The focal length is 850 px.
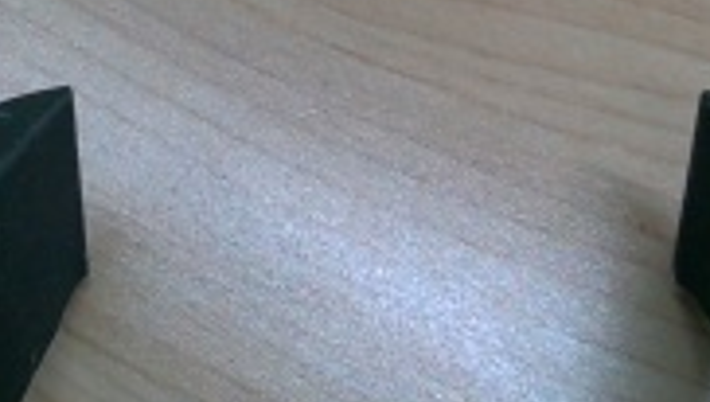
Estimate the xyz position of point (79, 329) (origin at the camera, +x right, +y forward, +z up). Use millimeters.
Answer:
(-44, 135, -20)

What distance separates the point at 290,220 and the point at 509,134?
0.042 meters

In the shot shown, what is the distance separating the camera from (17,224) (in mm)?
82

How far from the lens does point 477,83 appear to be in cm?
15.6

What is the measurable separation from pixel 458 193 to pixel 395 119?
17 mm

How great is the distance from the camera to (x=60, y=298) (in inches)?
3.80

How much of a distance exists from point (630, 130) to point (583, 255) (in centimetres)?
2.6

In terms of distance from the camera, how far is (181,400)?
133mm

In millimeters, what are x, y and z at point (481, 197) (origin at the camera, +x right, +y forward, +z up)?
(21, 148, 1)

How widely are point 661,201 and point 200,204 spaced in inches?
3.11

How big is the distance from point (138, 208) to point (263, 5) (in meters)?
0.046

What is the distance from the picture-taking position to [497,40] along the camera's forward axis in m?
0.159

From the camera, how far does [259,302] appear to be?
5.46 inches

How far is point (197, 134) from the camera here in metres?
0.148

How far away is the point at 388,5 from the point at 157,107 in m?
0.048

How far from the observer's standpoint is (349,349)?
0.138 m

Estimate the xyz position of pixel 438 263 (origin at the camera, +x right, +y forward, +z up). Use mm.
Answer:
(14, 144, -10)

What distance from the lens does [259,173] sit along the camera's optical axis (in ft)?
0.480
